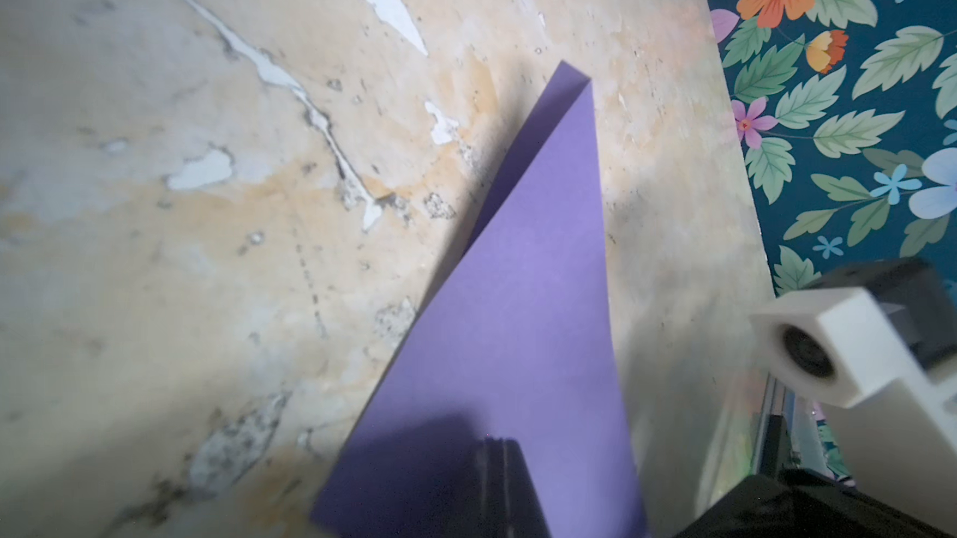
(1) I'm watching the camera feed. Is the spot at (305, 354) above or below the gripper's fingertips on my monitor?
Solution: In the image, the spot at (305, 354) is above the gripper's fingertips.
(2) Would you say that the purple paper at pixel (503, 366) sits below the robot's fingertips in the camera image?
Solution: No.
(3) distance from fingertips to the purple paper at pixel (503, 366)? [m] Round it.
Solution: Around 0.02 m, I'd say.
